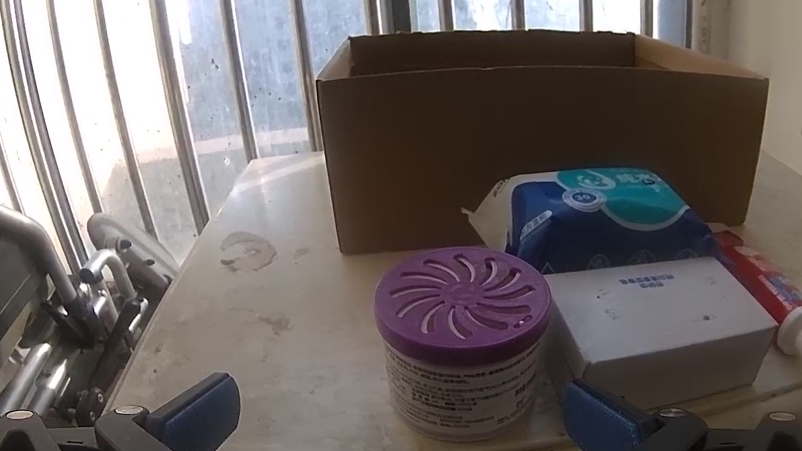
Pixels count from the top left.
**Question:** Before I pick it up, is the purple canister wider than 2 inches? Yes or no?
**Answer:** Yes.

**Question:** The blue pack — depth? Round it.
**Answer:** Depth: 10 inches.

**Question:** What's the straight distance from the purple canister at [461, 318] over to the red toothpaste tube at [798, 336]? Round it.
**Answer:** Somewhere around 8 inches.

**Question:** How far from the camera would you say the cardboard box at [427, 121] is? Round it.
**Answer:** Looks like 13 inches.

